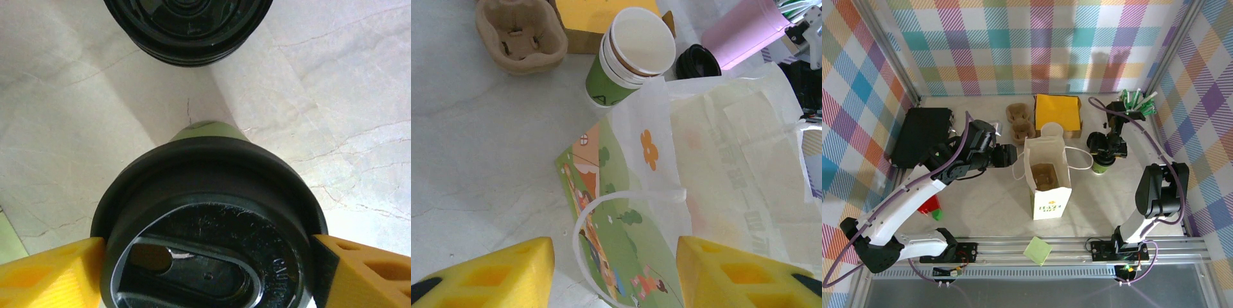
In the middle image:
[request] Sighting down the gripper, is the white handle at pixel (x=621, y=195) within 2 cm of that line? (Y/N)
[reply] N
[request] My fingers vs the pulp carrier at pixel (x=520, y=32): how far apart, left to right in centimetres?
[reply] 13.6 cm left
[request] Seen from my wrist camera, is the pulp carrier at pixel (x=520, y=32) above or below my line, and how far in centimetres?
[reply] 7.3 cm up
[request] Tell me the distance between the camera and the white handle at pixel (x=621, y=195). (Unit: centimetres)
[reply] 19.6 cm
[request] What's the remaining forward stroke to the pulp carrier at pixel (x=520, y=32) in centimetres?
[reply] 34.1 cm
